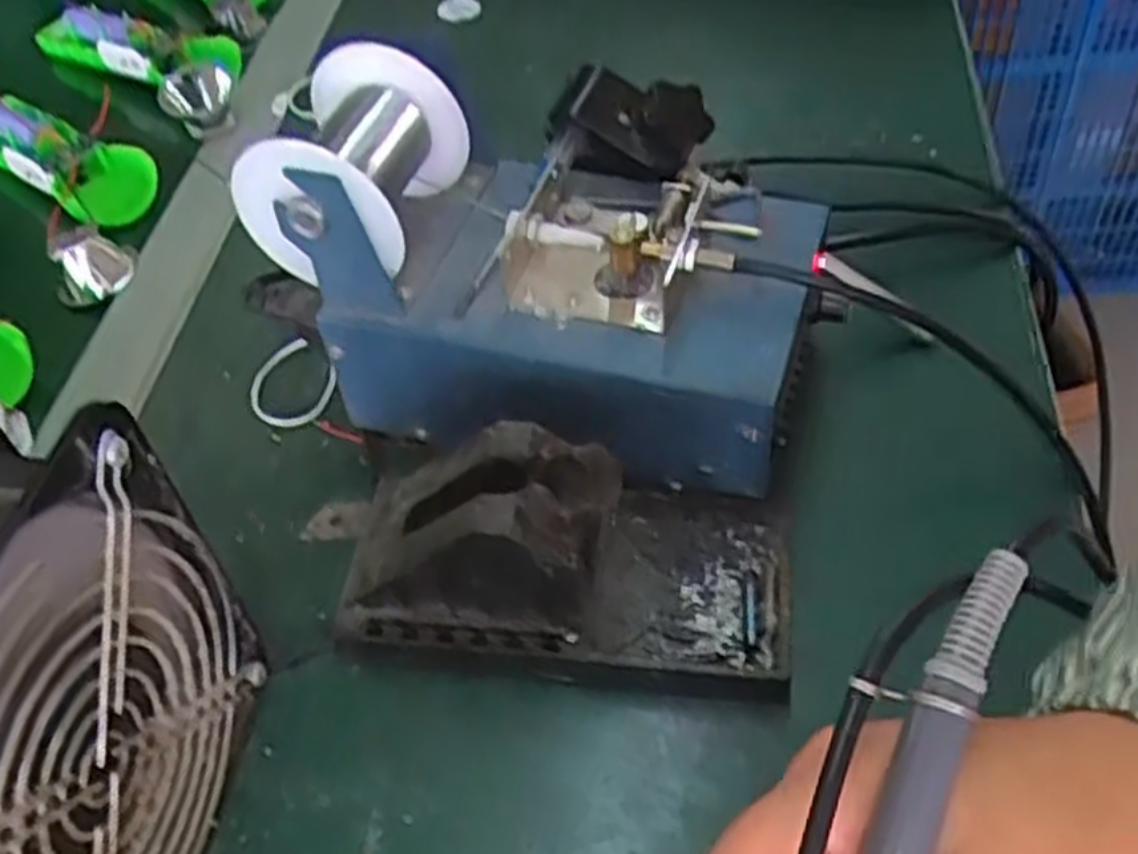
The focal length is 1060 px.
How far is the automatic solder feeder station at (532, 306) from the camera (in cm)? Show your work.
Edges: (229, 185), (809, 296)
Actual size ≈ 23.4 cm
Size in the image = √((809 - 229)² + (296 - 185)²) = 591 px
Distance = focal length · actual size / size in the image = 1060 · 23.4 / 591 = 42.0 cm
